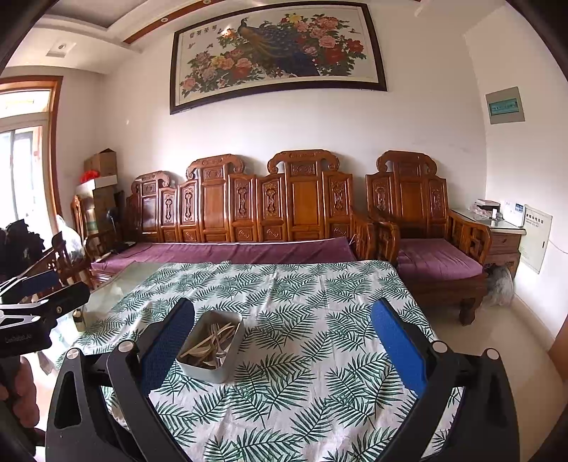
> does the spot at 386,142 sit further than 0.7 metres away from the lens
yep
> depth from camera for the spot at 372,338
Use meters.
0.50 metres
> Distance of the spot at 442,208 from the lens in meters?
1.35 metres
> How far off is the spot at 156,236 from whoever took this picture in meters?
1.76 metres
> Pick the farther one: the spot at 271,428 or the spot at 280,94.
the spot at 280,94
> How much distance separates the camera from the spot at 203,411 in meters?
0.32 metres
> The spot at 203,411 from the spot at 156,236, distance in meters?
1.79 metres
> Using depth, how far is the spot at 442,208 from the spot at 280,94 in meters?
1.52 metres
